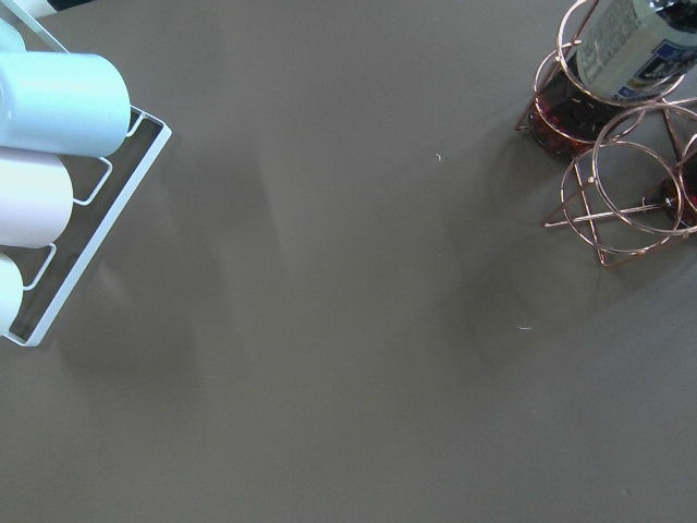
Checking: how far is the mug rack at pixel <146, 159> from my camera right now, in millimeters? ~450 millimeters
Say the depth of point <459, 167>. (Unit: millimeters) ~440 millimeters
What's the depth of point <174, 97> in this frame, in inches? ~18.5 inches
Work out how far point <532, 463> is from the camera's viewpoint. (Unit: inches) ~15.3 inches
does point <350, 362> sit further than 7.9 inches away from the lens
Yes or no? Yes
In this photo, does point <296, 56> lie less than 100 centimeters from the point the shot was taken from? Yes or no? Yes
